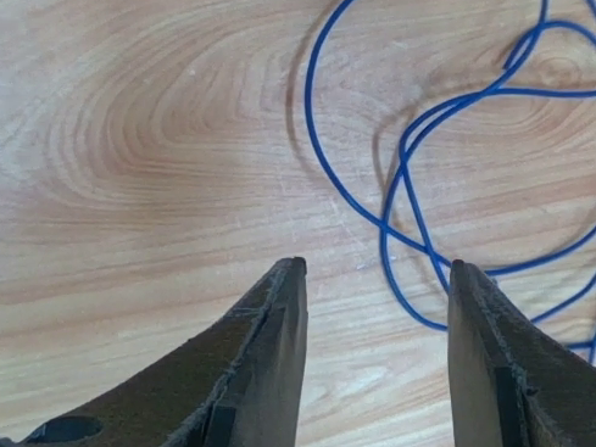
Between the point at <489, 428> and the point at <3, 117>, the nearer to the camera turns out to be the point at <489, 428>.
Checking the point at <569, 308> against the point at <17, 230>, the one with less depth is the point at <17, 230>.
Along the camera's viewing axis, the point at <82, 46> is 203 mm out.
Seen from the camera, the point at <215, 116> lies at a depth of 215 mm.
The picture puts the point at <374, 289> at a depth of 241 mm.
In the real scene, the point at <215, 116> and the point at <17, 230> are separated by 58 mm, point to point.
